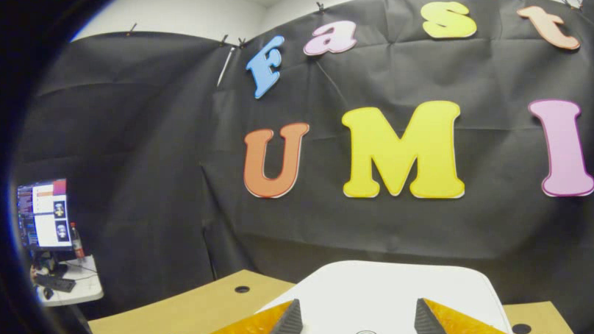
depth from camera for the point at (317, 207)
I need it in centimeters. 76.3 centimeters
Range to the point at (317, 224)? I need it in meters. 0.753 meters
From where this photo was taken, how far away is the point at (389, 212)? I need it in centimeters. 60.7 centimeters
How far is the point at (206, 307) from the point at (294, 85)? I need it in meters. 0.961 meters
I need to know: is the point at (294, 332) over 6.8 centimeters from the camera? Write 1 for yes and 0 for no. 1
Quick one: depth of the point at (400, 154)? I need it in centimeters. 60.7 centimeters
